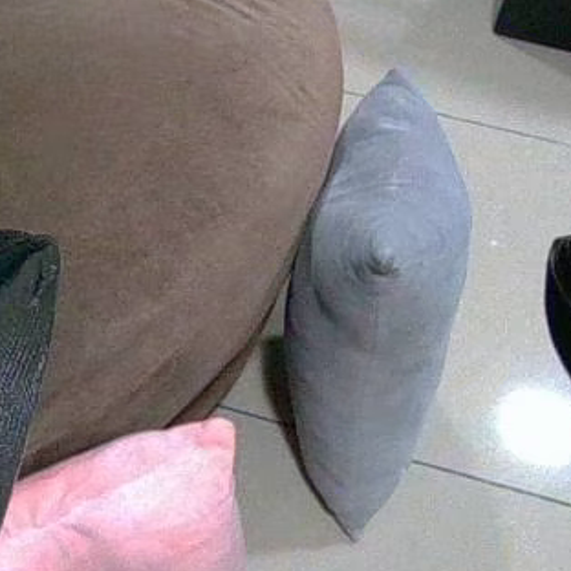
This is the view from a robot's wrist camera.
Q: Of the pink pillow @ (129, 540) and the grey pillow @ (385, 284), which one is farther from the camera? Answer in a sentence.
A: From the camera's viewpoint, the farther of the grey pillow @ (385, 284) and the pink pillow @ (129, 540) is the grey pillow.
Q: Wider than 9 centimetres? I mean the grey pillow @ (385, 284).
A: yes
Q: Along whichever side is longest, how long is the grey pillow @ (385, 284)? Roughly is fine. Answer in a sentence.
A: At its longest, the grey pillow @ (385, 284) measures roughly 41 centimetres.
